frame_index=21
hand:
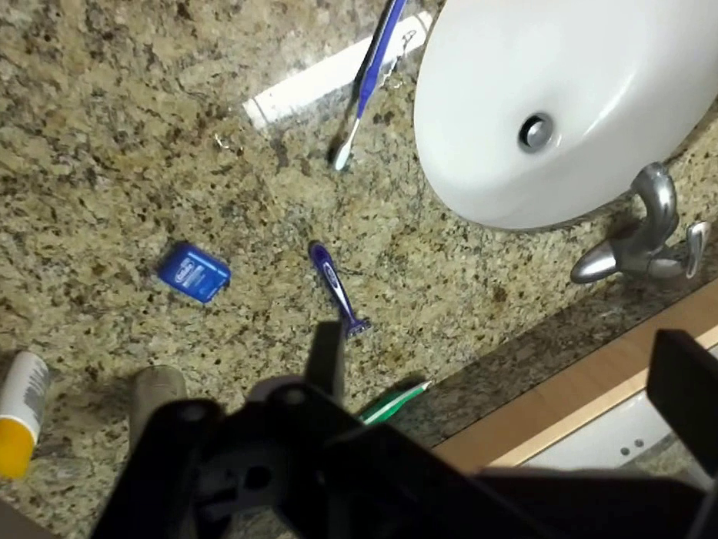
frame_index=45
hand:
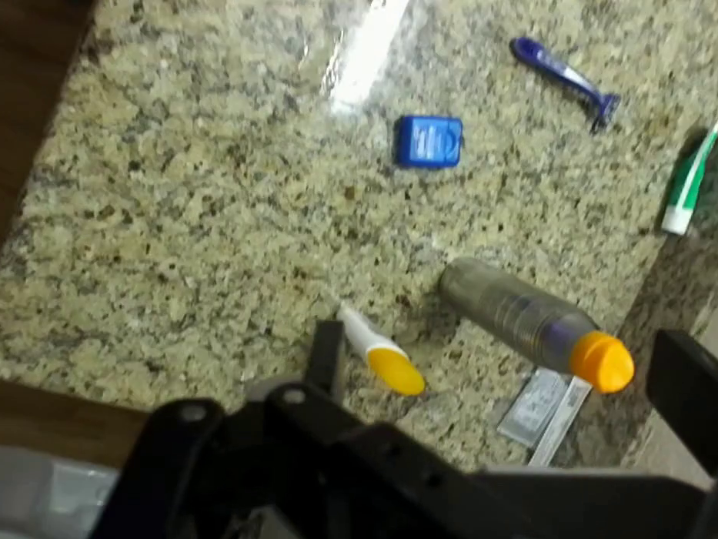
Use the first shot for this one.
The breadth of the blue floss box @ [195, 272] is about 6 centimeters.
